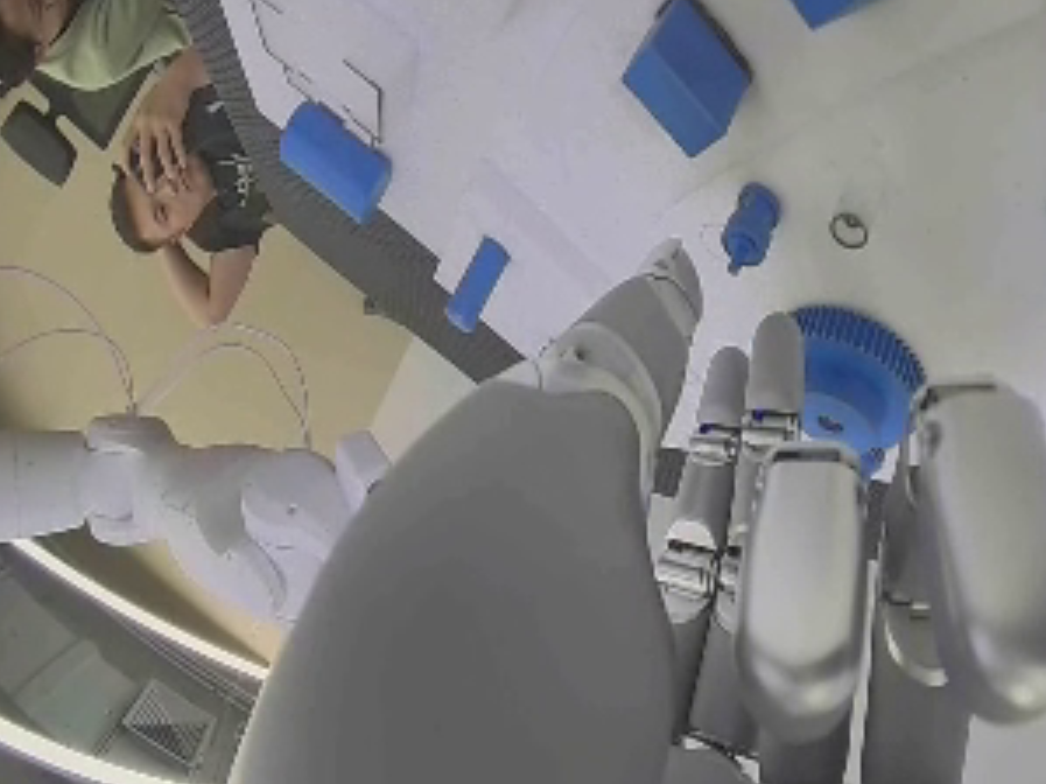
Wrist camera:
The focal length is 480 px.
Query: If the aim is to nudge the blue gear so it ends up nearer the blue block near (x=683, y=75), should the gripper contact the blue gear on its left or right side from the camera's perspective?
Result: right
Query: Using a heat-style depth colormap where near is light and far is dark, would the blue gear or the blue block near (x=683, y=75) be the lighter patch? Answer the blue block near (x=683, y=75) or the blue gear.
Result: the blue block
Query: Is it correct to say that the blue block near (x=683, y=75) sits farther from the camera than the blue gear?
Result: no
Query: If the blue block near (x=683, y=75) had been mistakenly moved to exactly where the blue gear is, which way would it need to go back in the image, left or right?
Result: left
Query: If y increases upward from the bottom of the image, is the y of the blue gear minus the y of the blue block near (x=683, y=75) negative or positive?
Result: negative
